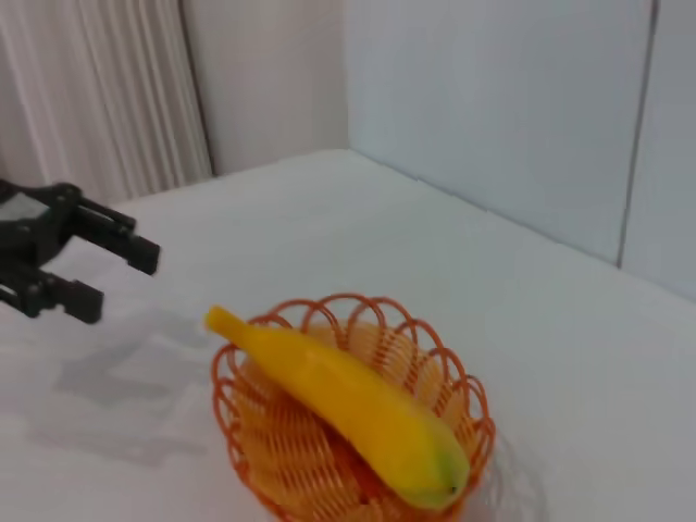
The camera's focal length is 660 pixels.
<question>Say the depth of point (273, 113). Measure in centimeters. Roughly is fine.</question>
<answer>113 cm or so.</answer>
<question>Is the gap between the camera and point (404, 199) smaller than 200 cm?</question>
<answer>yes</answer>
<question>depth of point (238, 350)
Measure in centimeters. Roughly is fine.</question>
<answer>That's 38 cm.</answer>
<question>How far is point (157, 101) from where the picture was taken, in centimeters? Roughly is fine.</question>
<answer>It's roughly 154 cm from the lens.</answer>
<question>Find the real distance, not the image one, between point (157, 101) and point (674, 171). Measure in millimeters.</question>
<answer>Somewhere around 1333 mm.</answer>
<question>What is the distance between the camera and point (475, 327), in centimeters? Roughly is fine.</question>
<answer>Estimated at 44 cm.</answer>
